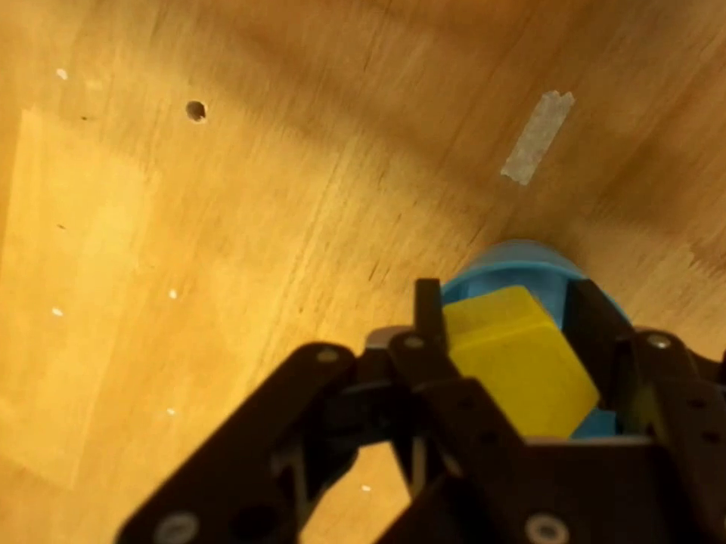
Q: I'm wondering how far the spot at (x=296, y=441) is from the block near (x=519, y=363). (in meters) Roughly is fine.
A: 0.07 m
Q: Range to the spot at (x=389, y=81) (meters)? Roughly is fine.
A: 0.24 m
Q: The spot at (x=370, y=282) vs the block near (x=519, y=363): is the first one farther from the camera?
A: yep
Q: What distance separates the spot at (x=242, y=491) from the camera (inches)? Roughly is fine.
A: 3 in
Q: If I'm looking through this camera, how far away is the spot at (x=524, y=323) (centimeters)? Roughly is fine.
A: 14 cm
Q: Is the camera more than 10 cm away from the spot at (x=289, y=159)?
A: yep
